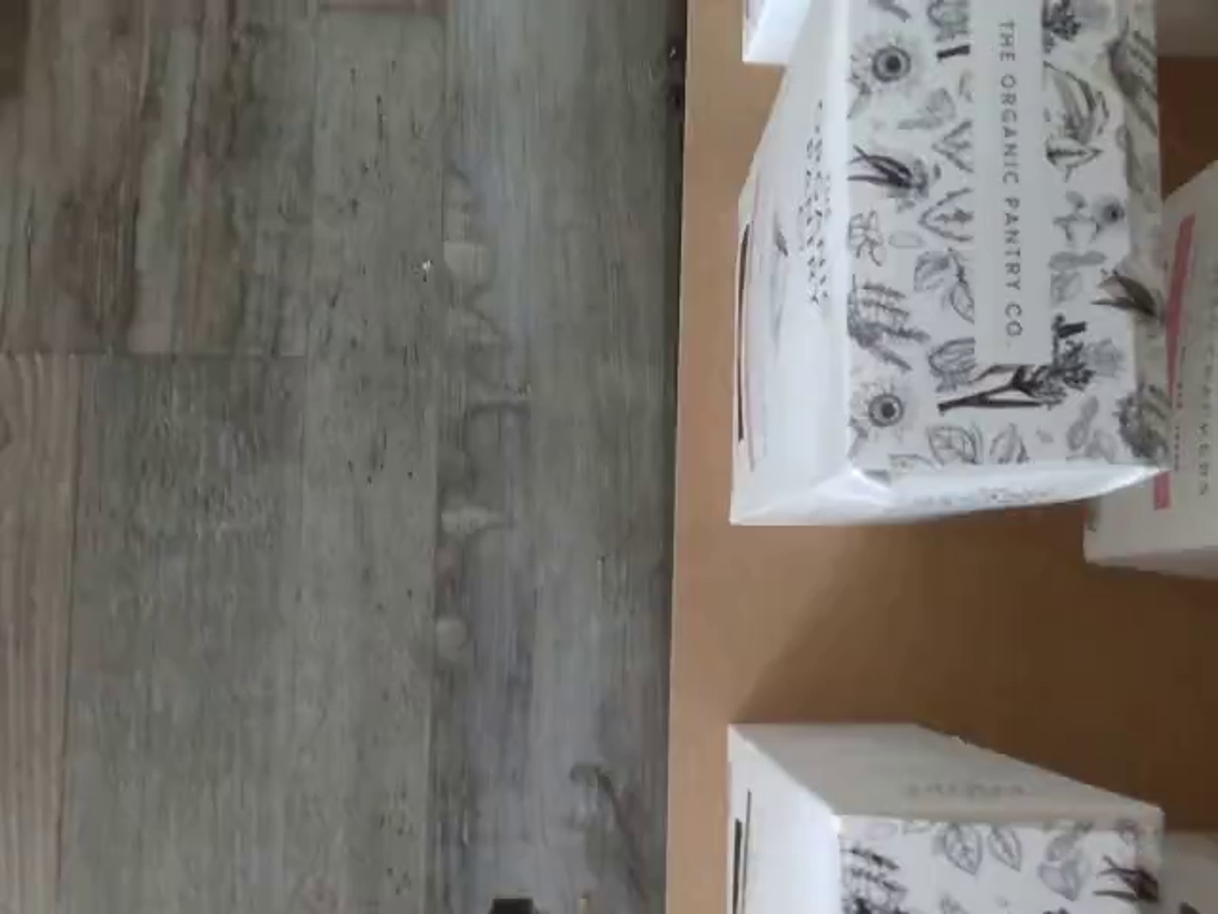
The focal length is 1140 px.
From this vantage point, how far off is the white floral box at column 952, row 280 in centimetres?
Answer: 23 centimeters.
